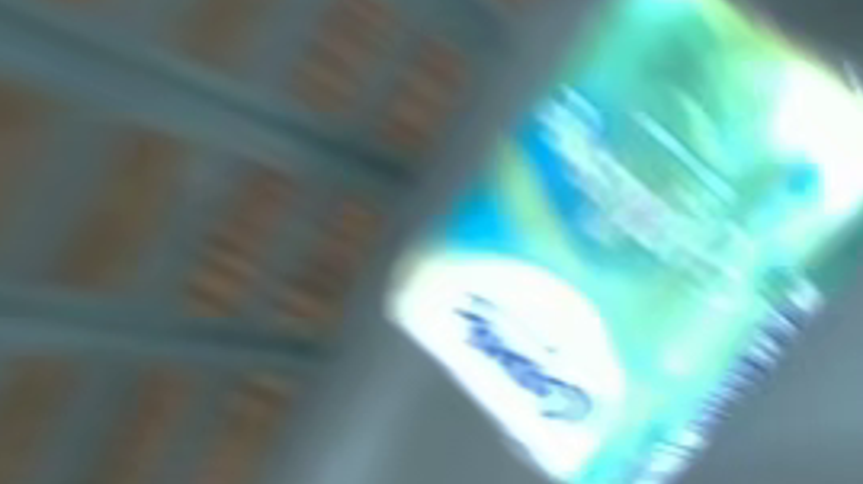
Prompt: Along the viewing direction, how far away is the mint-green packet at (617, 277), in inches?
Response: It's about 6.6 inches away.

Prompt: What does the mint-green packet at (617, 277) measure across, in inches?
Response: 3.0 inches or so.

